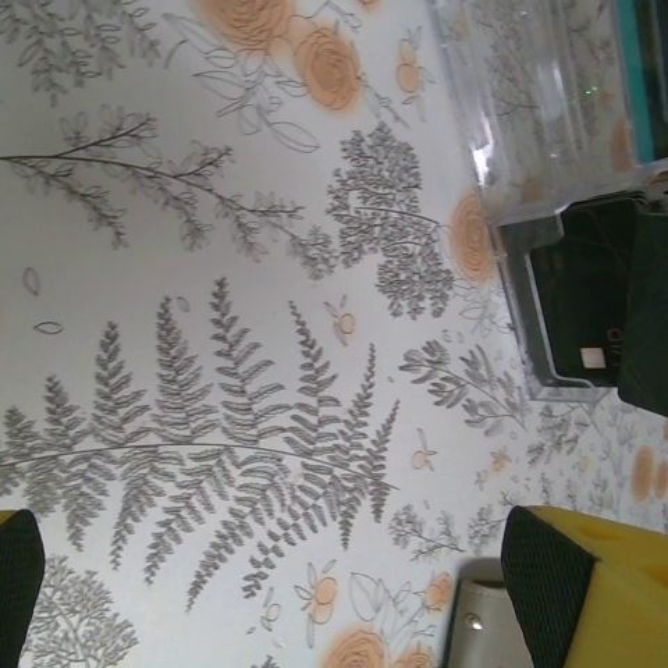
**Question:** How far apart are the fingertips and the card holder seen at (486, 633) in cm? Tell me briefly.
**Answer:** I estimate 20.6 centimeters.

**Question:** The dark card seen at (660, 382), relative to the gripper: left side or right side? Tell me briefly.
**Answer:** Right for the dark card seen at (660, 382).

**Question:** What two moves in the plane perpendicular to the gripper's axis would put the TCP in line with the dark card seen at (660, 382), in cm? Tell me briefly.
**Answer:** You'd move 16.9 centimeters to the right and 4.7 centimeters down.

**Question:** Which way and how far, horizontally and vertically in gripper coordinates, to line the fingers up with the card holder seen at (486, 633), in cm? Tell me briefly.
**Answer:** You'd move 10.0 centimeters to the right and 15.6 centimeters down.

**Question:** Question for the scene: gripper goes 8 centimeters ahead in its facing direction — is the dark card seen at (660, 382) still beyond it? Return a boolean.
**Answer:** True

